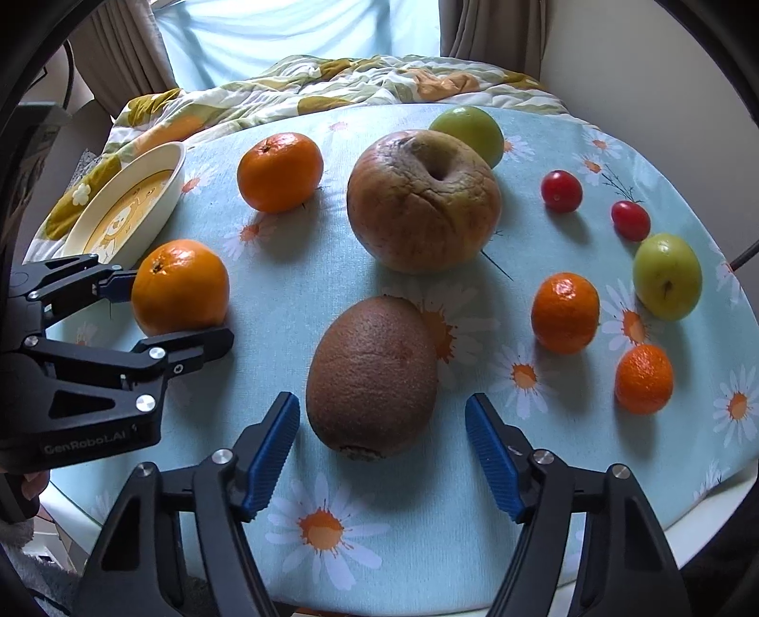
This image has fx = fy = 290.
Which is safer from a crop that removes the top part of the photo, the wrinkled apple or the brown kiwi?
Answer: the brown kiwi
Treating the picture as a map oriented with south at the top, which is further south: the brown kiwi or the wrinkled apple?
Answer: the wrinkled apple
